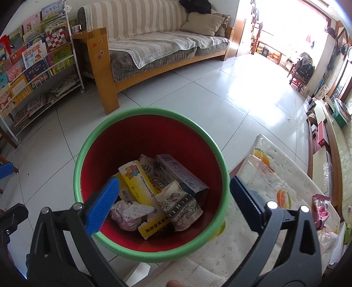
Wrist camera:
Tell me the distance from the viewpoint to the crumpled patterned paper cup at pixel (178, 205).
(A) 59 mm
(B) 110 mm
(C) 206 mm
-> (C)
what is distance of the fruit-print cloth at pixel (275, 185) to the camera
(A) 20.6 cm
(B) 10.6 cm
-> (A)
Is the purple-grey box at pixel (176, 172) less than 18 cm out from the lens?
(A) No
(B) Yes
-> (A)
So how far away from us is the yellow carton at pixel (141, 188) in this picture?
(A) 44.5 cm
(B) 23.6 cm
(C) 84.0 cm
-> (B)
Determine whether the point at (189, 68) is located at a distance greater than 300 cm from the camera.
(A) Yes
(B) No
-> (B)
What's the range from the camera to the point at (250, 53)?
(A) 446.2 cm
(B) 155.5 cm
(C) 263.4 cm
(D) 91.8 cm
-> (C)
